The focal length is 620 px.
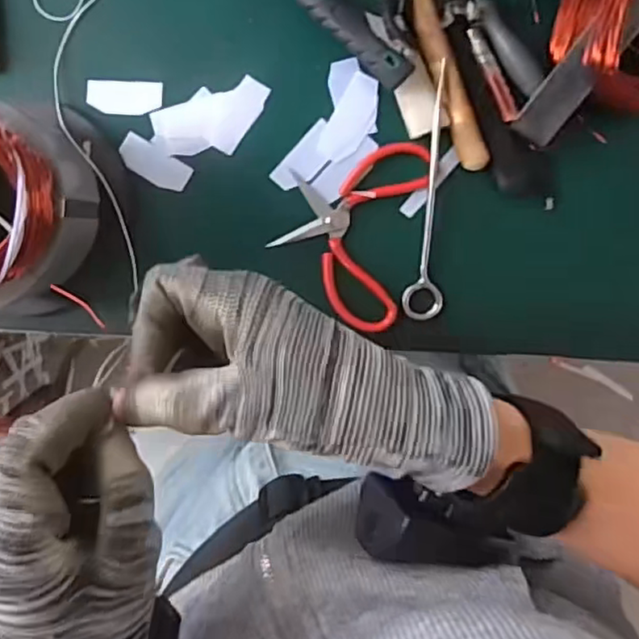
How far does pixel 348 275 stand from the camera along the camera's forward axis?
22.52 inches

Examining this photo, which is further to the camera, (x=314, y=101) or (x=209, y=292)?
(x=314, y=101)

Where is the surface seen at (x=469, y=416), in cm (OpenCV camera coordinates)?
(5.2, 3.4, 25.5)

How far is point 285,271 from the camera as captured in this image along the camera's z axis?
0.554 m

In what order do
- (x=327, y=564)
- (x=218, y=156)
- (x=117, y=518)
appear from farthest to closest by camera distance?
1. (x=218, y=156)
2. (x=327, y=564)
3. (x=117, y=518)

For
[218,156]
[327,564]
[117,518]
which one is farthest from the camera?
[218,156]

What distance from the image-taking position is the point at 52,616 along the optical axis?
0.220 meters

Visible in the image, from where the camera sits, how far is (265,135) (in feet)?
1.799

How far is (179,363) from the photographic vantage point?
26.9 centimetres

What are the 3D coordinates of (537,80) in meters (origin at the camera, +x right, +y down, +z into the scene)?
(0.176, -0.203, 0.538)

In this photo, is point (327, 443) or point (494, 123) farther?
point (494, 123)

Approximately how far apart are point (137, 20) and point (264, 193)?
20.6 centimetres

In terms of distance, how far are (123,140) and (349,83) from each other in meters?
0.211

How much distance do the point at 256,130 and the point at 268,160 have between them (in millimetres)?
31

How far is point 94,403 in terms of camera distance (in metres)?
0.241

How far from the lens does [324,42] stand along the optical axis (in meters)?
0.558

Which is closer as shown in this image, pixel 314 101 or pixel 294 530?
pixel 294 530

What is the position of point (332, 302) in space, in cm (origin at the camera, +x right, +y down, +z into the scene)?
(0.6, -1.8, 56.5)

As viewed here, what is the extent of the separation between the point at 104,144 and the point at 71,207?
7.5cm

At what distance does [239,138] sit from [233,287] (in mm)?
332

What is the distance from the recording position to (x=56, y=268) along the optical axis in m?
0.490

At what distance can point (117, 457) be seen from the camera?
0.782 ft

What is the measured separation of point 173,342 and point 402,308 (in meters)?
0.333
